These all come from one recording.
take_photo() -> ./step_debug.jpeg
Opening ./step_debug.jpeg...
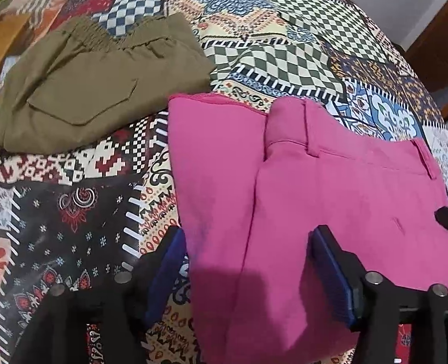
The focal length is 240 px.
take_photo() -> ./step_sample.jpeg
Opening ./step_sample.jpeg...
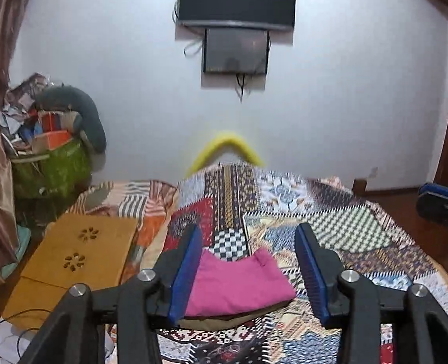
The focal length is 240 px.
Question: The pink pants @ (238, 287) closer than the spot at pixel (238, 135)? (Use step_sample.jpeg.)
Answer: yes

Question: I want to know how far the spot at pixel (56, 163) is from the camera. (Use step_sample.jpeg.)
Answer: 1.171 meters

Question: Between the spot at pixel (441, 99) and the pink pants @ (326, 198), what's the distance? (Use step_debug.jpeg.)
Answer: 1.847 meters

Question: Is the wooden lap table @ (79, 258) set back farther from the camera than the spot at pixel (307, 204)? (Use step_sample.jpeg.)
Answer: no

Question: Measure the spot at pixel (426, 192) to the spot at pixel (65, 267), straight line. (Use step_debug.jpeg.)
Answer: 0.306 meters

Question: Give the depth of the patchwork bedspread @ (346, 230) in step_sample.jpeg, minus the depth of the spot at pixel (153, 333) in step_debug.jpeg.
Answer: 0.561 meters

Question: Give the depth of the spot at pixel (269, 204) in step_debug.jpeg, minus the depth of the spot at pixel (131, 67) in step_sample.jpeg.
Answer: -1.262 meters

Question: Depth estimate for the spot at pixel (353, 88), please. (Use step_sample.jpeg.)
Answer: 1.497 meters

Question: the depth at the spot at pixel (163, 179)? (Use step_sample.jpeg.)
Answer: 1.725 meters

